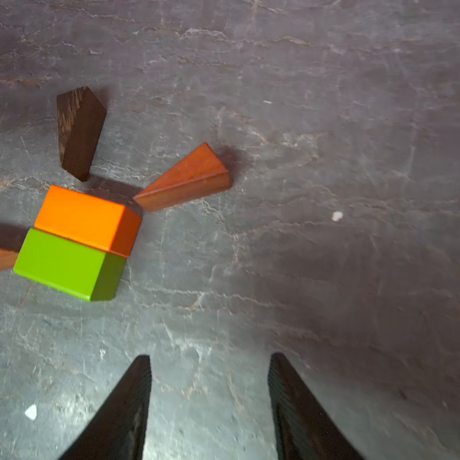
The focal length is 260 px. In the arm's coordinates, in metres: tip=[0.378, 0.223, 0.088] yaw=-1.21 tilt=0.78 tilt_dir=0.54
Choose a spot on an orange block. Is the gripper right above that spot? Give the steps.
Orange block: pixel (77, 216)
Where the gripper would land: (229, 346)
Offset right in the image ≈ -0.097 m
Offset up in the image ≈ 0.075 m
Image right, in the arm's axes = (cos(yaw), sin(yaw)) = (cos(-1.21), sin(-1.21)) = (0.353, -0.936)
Image up, in the arm's axes = (-sin(yaw), cos(yaw)) = (0.936, 0.353)
Move = offset right * image right + offset up * image up = -0.097 * (0.353, -0.936) + 0.075 * (0.936, 0.353) = (0.036, 0.117) m
New position = tip + move = (0.378, 0.223) + (0.036, 0.117) = (0.414, 0.340) m
Length of the move = sqrt(0.036^2 + 0.117^2) = 0.122 m
Lined up (within 0.02 m)? 0.122 >= 0.02, so no
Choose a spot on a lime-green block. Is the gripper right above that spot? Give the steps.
Lime-green block: pixel (77, 269)
Where the gripper would land: (229, 346)
Offset right in the image ≈ -0.093 m
Offset up in the image ≈ 0.043 m
Image right, in the arm's axes = (cos(yaw), sin(yaw)) = (cos(-1.21), sin(-1.21)) = (0.353, -0.936)
Image up, in the arm's axes = (-sin(yaw), cos(yaw)) = (0.936, 0.353)
Move = offset right * image right + offset up * image up = -0.093 * (0.353, -0.936) + 0.043 * (0.936, 0.353) = (0.007, 0.102) m
New position = tip + move = (0.378, 0.223) + (0.007, 0.102) = (0.385, 0.325) m
Length of the move = sqrt(0.007^2 + 0.102^2) = 0.102 m
Lined up (within 0.02 m)? 0.102 >= 0.02, so no
